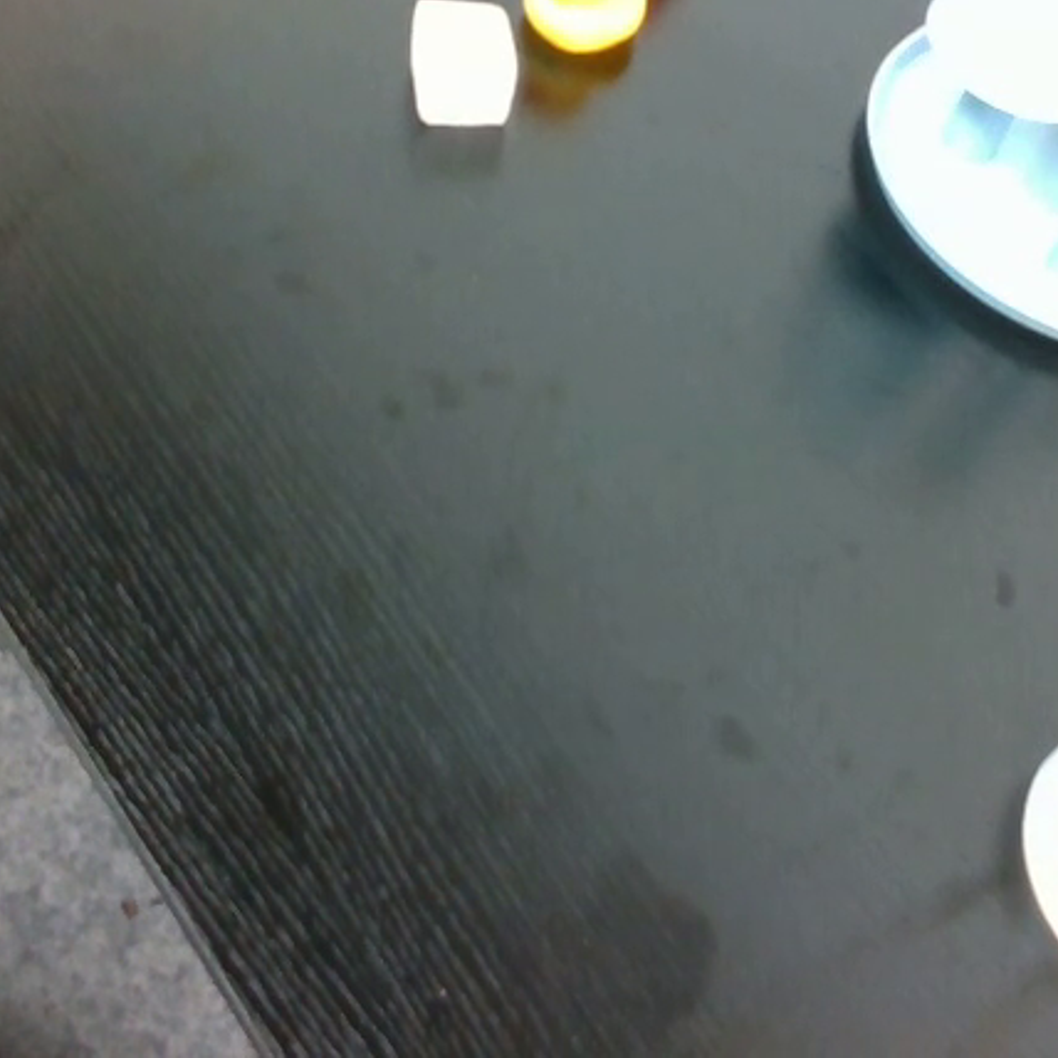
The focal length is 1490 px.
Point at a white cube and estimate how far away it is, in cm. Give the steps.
Pixel: (461, 43)
Opposite edges: (464, 1), (464, 124)
Size in pixels = 124 − 1 = 123 px
Real size ≈ 5.0 cm
Depth = focal length × real size / size in pixels = 1490 × 5.0 / 123 = 60.6 cm
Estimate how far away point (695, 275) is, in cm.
54.9
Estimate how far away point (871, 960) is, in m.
0.419
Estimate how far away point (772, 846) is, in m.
0.431
